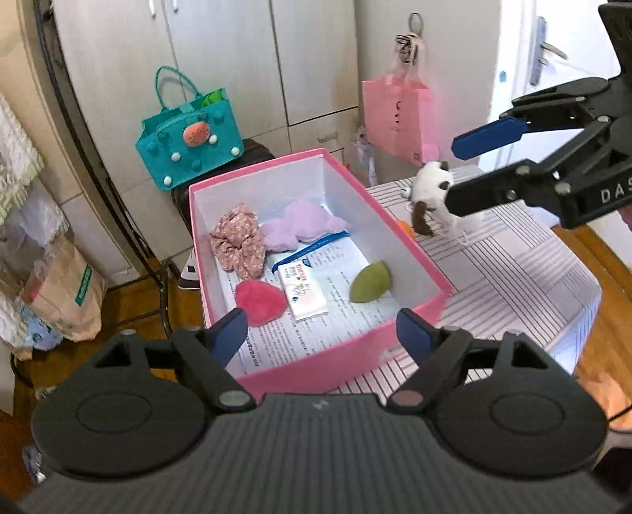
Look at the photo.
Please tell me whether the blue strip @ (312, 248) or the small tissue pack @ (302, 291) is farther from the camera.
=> the blue strip
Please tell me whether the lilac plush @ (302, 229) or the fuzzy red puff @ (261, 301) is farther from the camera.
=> the lilac plush
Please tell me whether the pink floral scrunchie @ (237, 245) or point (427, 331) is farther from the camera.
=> the pink floral scrunchie @ (237, 245)
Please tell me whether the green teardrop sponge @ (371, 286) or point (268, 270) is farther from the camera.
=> point (268, 270)
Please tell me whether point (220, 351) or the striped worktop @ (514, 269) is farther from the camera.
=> the striped worktop @ (514, 269)
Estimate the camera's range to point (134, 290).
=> 47.9 in
